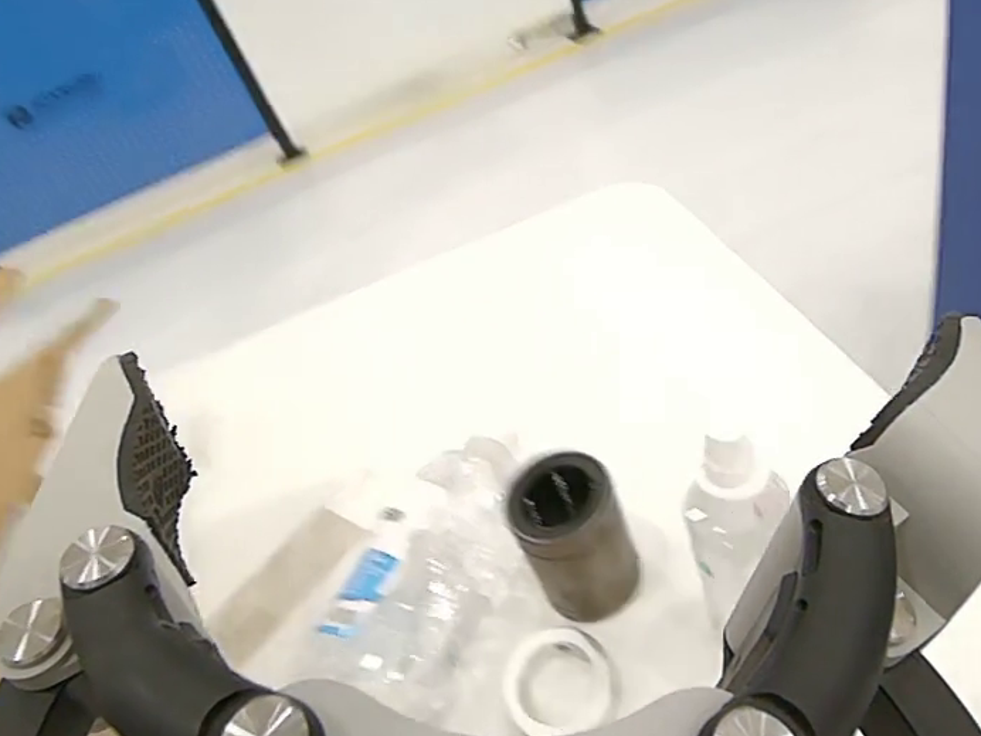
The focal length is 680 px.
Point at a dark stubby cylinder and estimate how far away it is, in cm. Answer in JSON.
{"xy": [577, 542], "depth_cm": 28.3}
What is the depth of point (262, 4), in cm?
273.0
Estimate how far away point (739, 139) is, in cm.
209.5
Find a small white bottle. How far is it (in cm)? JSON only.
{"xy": [730, 512], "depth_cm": 24.0}
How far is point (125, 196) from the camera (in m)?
2.930
